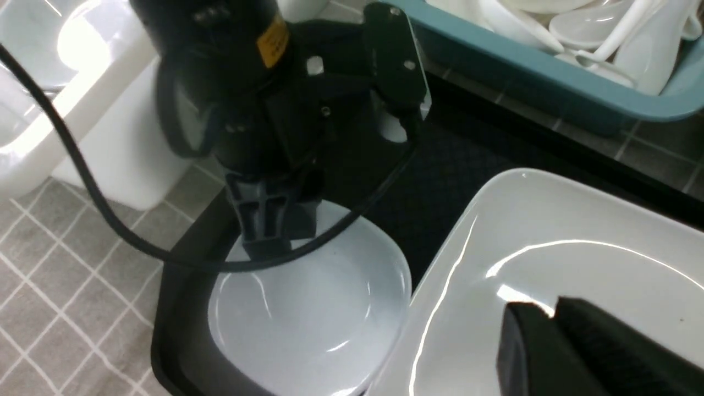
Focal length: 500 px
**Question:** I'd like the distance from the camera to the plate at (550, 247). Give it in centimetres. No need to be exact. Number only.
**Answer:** 34

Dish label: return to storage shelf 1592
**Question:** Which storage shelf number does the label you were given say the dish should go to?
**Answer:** Shelf 1592

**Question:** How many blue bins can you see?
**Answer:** There is one blue bin.

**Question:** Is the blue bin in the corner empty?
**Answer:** No, it has white utensils in it.

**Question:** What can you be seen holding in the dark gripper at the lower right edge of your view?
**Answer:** Nothing that can be seen

